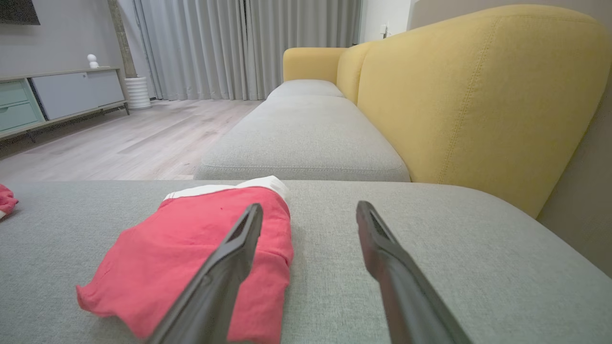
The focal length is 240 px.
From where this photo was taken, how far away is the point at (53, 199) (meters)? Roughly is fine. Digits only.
0.35
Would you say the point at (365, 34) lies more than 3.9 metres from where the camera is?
no
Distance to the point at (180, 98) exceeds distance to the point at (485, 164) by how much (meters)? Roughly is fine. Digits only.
2.93
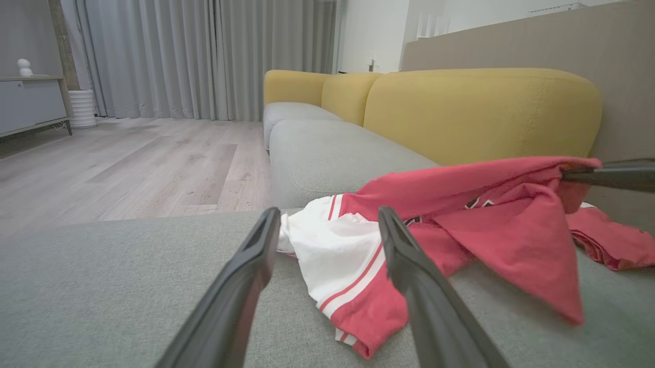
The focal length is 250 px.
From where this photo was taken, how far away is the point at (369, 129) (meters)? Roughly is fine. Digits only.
1.57
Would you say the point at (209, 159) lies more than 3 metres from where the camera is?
no
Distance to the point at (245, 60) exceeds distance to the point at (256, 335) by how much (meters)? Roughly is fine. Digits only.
2.90
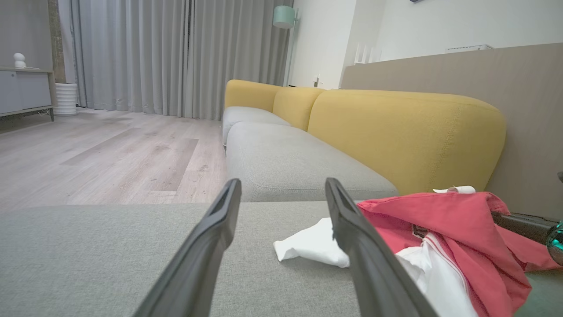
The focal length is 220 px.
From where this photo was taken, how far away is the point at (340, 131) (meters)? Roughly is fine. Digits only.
1.24
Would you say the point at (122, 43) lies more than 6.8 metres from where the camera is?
no
